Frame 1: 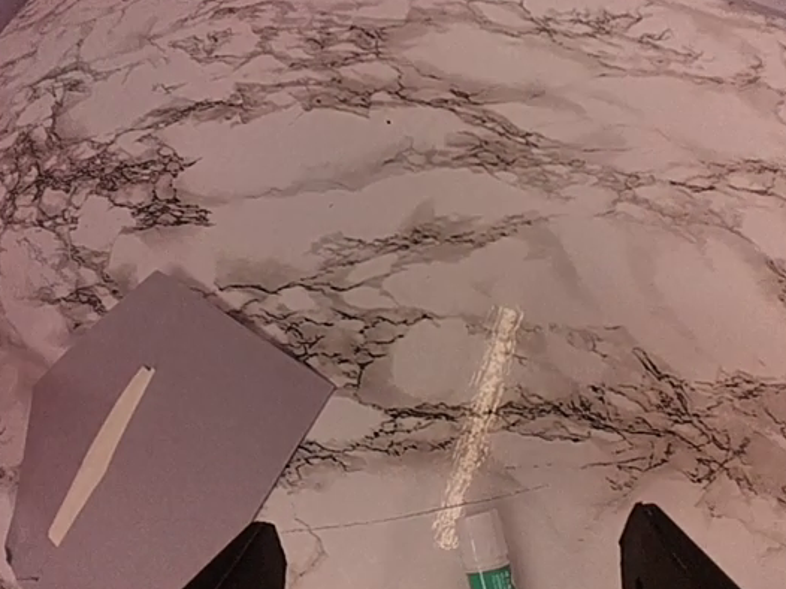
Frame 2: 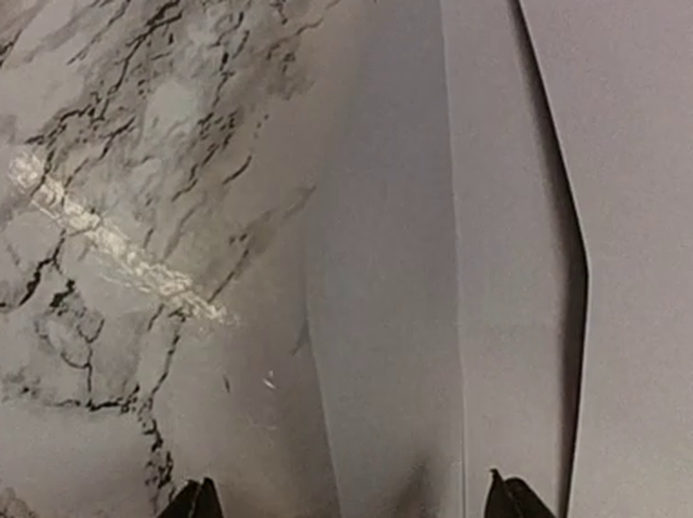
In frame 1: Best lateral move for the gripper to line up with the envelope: left.
